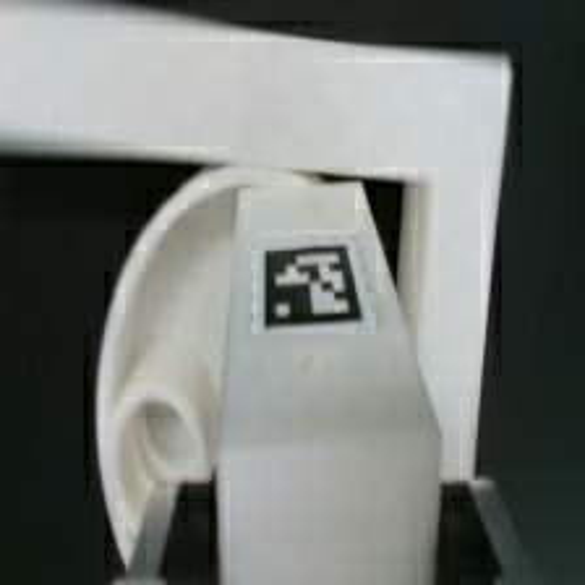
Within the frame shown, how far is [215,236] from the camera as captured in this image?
0.460 ft

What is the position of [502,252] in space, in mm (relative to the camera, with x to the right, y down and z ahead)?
(76, -7, 153)

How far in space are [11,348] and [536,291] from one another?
202 mm

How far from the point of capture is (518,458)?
0.550ft

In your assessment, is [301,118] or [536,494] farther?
[536,494]

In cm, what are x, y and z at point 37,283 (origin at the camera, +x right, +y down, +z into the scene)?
(-9.8, -0.1, 15.6)

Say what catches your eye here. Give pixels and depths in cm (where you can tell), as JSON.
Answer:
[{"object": "chunky white leg", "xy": [314, 393]}, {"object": "white border rail", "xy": [288, 105], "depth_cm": 11.5}, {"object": "round white seat", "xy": [152, 327], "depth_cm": 14.3}]

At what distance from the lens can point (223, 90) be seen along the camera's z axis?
11.5 centimetres

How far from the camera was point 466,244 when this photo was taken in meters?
0.122

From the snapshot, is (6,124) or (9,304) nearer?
(6,124)

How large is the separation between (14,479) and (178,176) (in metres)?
0.103

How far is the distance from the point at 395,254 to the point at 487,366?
46 millimetres

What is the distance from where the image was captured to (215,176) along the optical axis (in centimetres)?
12.1

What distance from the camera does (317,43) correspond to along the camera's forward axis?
11.3 centimetres

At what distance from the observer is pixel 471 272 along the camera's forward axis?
0.404 feet

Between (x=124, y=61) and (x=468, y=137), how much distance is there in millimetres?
96

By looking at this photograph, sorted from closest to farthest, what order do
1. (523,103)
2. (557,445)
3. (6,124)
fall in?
(6,124) < (523,103) < (557,445)

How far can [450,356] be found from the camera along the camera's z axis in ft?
0.419
